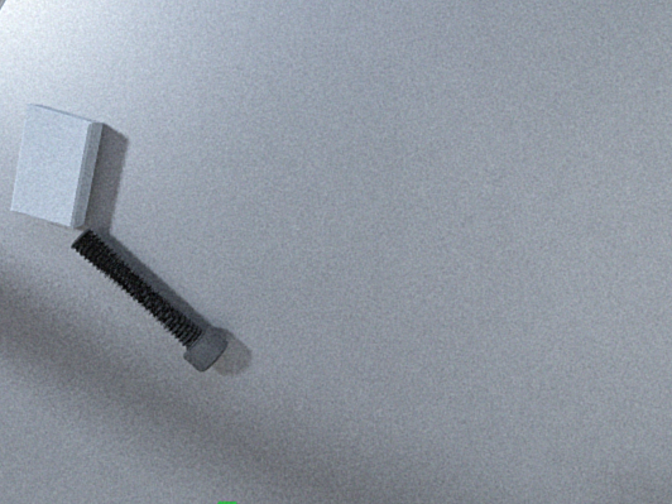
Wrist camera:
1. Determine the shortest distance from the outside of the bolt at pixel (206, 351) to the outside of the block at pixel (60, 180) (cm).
0.5 cm
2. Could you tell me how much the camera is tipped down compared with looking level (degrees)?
78°
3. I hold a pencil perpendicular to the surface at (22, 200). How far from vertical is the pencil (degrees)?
0°
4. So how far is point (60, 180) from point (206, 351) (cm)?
12.3 cm
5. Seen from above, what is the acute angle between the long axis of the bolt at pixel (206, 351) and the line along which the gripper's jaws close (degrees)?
42°
